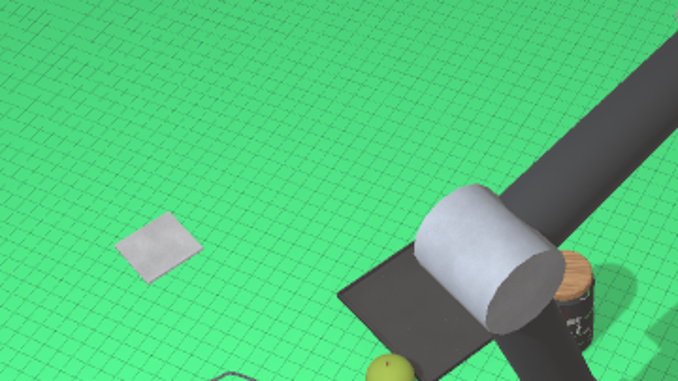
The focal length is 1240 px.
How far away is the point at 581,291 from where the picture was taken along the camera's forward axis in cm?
152.8

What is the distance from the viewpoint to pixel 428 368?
65.06 inches

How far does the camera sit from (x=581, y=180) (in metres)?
1.119

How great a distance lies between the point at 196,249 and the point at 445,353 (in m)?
0.416

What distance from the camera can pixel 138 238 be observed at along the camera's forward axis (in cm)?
187.8

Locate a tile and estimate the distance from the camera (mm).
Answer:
[159,248], 1860 mm

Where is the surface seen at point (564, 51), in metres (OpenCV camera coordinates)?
(0.366, -0.225, 2.013)

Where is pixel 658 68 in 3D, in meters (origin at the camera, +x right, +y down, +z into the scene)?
(0.315, -0.121, 1.210)

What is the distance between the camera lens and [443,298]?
5.656ft

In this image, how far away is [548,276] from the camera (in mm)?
1074

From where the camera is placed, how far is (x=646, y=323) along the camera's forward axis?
1.649m

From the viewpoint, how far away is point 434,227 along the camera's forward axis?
1084mm
